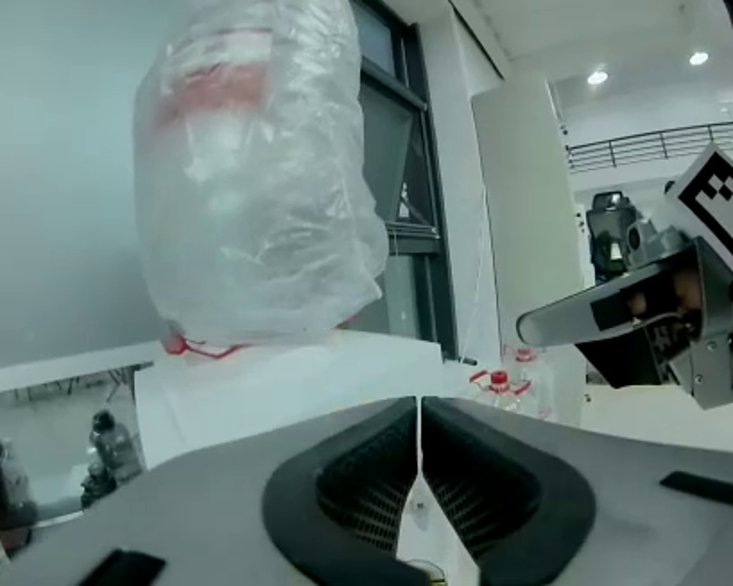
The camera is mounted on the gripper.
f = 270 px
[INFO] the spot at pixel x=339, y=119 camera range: 249 millimeters
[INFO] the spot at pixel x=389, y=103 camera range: 1315 millimeters
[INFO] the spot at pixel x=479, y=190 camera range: 1328 millimeters
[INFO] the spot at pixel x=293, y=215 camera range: 202 millimeters
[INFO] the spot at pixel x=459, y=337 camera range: 1518 millimeters
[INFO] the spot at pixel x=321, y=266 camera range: 230 millimeters
